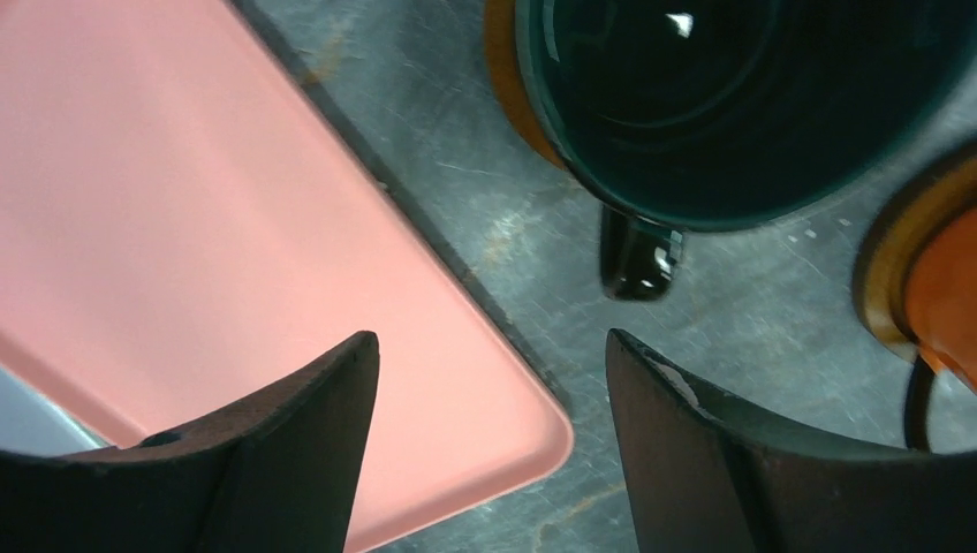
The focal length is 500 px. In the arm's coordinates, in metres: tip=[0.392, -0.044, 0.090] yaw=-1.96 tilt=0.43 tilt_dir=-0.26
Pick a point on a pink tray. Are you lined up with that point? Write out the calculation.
Pink tray: at (209, 244)
Where the gripper would land: (501, 242)
Offset right in the image ~ -0.133 m
Offset up in the image ~ -0.002 m
Image right, in the arm's axes = (cos(yaw), sin(yaw)) = (cos(-1.96), sin(-1.96)) = (-0.379, -0.925)
Image up, in the arm's axes = (-sin(yaw), cos(yaw)) = (0.925, -0.379)
Move = offset right * image right + offset up * image up = -0.133 * (-0.379, -0.925) + (-0.002) * (0.925, -0.379) = (0.049, 0.124) m
New position = tip + move = (0.392, -0.044) + (0.049, 0.124) = (0.441, 0.080) m
Distance to move = sqrt(0.049**2 + 0.124**2) = 0.133 m
Lined up (within 0.02 m)? 0.133 >= 0.02, so no
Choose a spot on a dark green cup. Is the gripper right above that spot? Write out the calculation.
Dark green cup: at (720, 106)
Where the gripper would land: (501, 242)
Offset right in the image ~ 0.078 m
Offset up in the image ~ 0.059 m
Image right, in the arm's axes = (cos(yaw), sin(yaw)) = (cos(-1.96), sin(-1.96)) = (-0.379, -0.925)
Image up, in the arm's axes = (-sin(yaw), cos(yaw)) = (0.925, -0.379)
Move = offset right * image right + offset up * image up = 0.078 * (-0.379, -0.925) + 0.059 * (0.925, -0.379) = (0.025, -0.095) m
New position = tip + move = (0.392, -0.044) + (0.025, -0.095) = (0.417, -0.139) m
Distance to move = sqrt(0.025**2 + (-0.095)**2) = 0.098 m
Lined up (within 0.02 m)? 0.098 >= 0.02, so no
